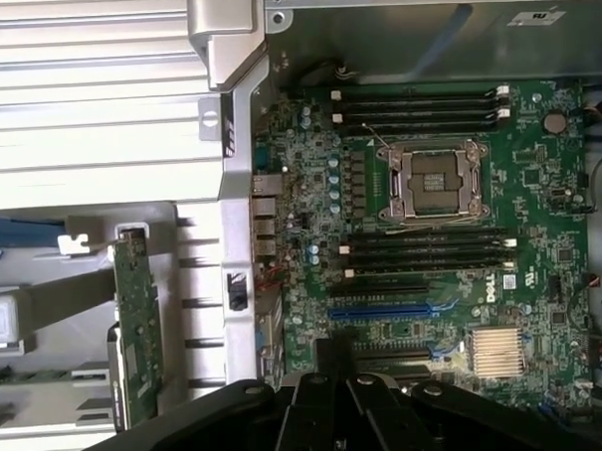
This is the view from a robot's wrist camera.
[INFO] distant one of the spot at pixel (239, 254), the empty processor socket located at (433, 182): the empty processor socket located at (433, 182)
[INFO] the spot at pixel (58, 51) / the empty processor socket located at (433, 182) distance: 0.377 m
[INFO] the spot at pixel (75, 413) camera depth: 0.375 m
[INFO] range to the spot at pixel (311, 208): 0.355 m
